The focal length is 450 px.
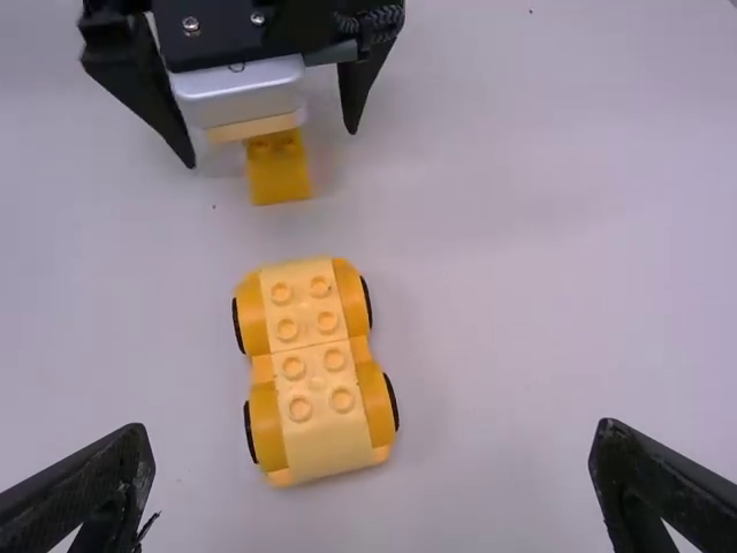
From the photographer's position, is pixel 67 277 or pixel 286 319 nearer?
pixel 286 319

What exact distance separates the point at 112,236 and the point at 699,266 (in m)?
0.327

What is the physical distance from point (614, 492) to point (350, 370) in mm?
106

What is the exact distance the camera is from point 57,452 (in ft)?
0.623

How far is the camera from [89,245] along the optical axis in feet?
0.764

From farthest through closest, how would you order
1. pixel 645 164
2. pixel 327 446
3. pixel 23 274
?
pixel 645 164 > pixel 23 274 > pixel 327 446

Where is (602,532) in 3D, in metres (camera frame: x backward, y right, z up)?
(-0.193, 0.101, -0.108)

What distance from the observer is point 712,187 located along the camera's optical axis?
28.6 cm

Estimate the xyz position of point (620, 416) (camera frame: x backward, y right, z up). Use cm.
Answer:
(-21.6, 12.1, -6.5)

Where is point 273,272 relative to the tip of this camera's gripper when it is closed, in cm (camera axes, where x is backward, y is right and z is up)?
(-9.8, -4.2, 3.9)

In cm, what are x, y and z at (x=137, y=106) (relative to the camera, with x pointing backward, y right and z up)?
(-20.2, -10.5, 7.9)

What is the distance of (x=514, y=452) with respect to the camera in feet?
0.672

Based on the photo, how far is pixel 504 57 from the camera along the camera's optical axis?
0.324 m

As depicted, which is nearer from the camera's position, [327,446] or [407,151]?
[327,446]

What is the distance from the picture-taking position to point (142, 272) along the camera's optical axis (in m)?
0.229

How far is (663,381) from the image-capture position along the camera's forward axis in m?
0.226

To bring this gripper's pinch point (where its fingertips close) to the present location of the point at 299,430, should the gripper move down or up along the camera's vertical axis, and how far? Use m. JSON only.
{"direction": "down", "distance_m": 0.020}

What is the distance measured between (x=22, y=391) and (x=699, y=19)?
0.525 meters

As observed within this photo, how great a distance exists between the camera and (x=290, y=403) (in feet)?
0.548

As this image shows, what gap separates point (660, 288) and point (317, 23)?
225 millimetres

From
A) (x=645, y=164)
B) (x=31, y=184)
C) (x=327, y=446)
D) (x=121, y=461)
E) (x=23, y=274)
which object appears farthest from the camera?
(x=645, y=164)

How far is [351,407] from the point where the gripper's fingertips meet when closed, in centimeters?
7.6

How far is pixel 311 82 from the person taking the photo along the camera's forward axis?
11.68 inches

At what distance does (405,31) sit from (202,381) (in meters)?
0.277

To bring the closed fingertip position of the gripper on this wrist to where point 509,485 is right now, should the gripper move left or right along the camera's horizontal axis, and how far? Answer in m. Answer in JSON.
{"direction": "right", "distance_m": 0.061}

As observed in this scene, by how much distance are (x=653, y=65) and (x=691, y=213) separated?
13.5cm

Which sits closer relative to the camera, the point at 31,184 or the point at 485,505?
the point at 485,505
